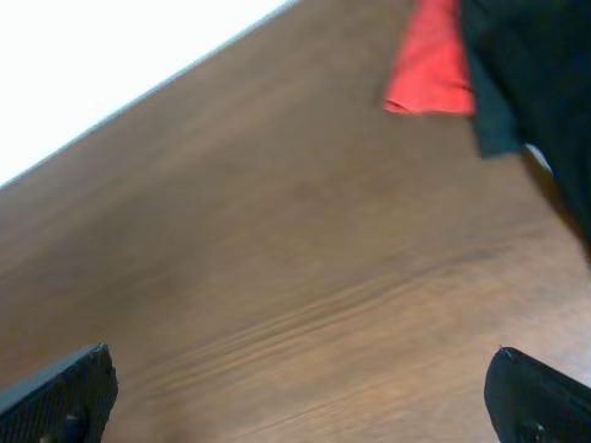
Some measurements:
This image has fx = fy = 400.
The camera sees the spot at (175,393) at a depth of 0.479 meters.
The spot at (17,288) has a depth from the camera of 0.614 meters.
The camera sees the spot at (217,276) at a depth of 0.498 meters.
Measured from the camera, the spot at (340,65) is 0.513 meters away.
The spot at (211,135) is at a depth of 0.556 meters.
